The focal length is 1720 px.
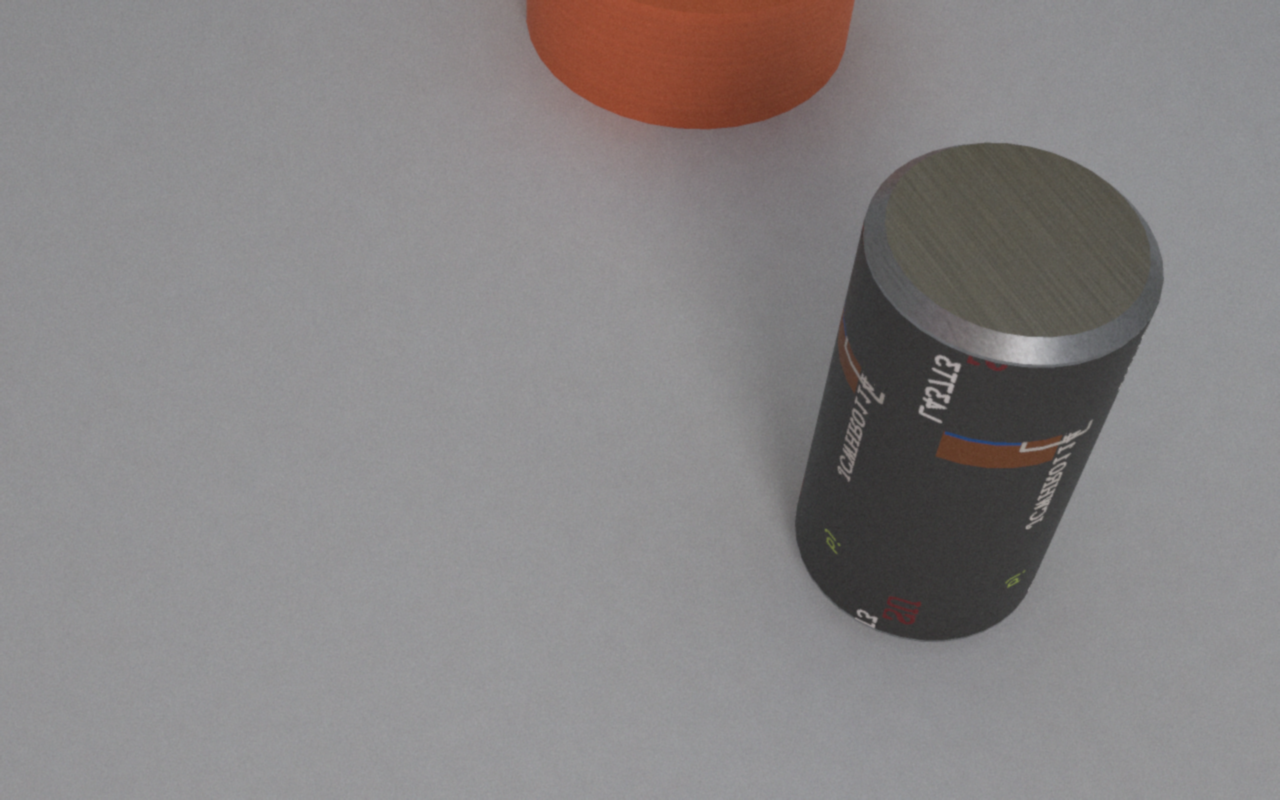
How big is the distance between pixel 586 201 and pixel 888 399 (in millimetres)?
185

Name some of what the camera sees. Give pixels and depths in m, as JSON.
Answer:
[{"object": "can", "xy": [969, 383], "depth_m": 0.365}]

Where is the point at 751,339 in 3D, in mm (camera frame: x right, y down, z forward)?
(33, -18, 512)

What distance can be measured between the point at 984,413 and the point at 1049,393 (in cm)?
1.5

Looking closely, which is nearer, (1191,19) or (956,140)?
(956,140)

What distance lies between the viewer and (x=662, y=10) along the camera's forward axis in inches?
20.83

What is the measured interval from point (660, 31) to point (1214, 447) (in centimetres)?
20.8

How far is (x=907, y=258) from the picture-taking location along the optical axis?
36.8cm

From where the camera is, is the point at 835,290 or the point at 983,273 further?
the point at 835,290

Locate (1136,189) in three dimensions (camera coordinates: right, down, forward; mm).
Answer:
(162, -69, 561)

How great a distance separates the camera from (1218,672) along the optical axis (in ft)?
1.48

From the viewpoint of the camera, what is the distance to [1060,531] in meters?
0.48

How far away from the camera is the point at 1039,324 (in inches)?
14.11

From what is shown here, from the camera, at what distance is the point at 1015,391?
36.4cm

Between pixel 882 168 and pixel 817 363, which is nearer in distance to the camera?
pixel 817 363

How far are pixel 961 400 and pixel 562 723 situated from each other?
13.4 cm

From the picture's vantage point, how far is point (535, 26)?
1.896 ft

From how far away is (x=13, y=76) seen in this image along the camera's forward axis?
562 millimetres
